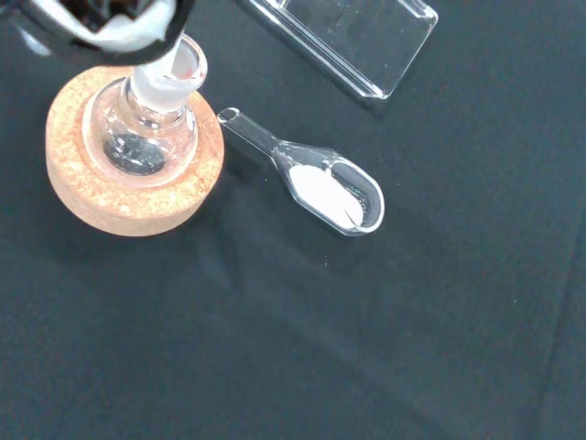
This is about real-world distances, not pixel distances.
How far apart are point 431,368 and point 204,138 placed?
0.178 m

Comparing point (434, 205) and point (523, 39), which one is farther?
point (523, 39)

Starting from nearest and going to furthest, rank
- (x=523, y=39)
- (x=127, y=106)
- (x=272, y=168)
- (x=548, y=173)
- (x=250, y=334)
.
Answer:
(x=127, y=106)
(x=250, y=334)
(x=272, y=168)
(x=548, y=173)
(x=523, y=39)

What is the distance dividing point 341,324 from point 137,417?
0.371 ft

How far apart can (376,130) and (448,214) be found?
0.070m

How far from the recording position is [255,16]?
0.343 metres

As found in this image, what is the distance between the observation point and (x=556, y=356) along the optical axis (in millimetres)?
356

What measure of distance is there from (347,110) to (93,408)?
219 millimetres

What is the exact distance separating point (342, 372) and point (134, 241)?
12.6cm

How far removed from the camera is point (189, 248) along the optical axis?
0.280 metres

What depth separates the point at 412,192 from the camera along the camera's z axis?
0.350m

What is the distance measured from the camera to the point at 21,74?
27.3cm

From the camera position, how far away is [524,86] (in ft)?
1.399

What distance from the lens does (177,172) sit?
26.0cm

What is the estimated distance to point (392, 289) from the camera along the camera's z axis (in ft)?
1.055

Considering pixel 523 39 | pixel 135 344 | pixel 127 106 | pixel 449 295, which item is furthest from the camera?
pixel 523 39

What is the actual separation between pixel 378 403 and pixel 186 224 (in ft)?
0.451

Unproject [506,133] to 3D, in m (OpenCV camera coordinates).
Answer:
(0.151, -0.063, 0.403)

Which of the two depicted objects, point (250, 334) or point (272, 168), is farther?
point (272, 168)

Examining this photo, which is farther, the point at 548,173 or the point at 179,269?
the point at 548,173

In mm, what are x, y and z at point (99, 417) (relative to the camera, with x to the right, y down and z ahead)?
(-84, 84, 240)

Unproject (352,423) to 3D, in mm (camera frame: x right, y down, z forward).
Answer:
(29, 103, 286)

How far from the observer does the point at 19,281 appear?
0.802ft
